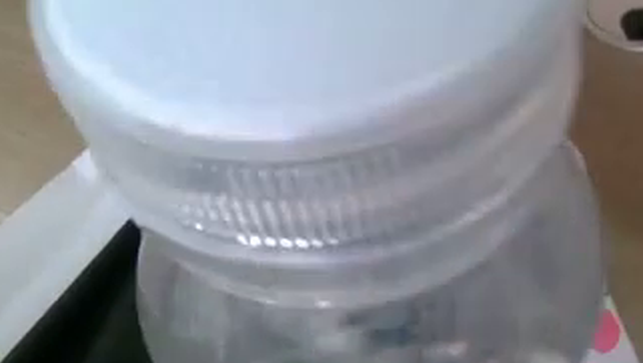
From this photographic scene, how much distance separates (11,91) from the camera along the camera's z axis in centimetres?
35.3

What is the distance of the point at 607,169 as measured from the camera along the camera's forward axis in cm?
26.2

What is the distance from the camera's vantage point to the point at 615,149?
0.269 meters

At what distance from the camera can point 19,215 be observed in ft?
0.827

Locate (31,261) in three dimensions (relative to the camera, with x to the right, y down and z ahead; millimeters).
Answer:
(-100, 28, 239)

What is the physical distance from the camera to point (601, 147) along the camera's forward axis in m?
0.270

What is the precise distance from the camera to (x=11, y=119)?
0.339 metres

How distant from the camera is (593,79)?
29.9 cm

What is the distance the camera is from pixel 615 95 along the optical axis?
0.951ft

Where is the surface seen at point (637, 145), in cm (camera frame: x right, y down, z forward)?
(13.7, -1.6, 26.8)

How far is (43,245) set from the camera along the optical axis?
9.64 inches
